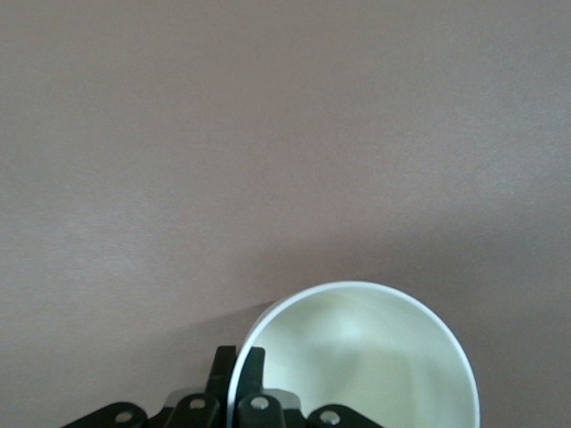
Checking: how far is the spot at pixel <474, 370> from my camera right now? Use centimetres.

~21.8 cm

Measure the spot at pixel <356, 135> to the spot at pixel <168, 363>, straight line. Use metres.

~0.152 m

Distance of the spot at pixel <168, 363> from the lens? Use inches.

~8.2 in

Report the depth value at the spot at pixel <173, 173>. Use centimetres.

~21.8 cm

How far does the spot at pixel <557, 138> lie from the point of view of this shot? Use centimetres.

~23.2 cm

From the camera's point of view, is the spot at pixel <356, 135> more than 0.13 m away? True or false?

true

